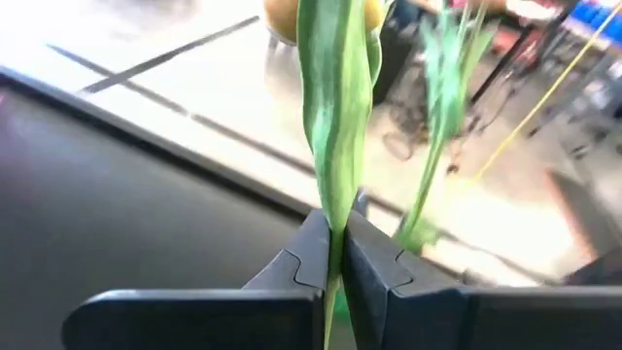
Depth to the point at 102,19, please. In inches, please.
Close to 86.7 in.
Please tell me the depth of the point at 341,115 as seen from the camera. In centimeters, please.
Maybe 8.6 cm.
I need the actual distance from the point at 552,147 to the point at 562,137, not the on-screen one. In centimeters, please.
~45.4 cm
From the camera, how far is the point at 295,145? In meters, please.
About 1.887 m from the camera.
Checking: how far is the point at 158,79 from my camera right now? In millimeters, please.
1921 mm.
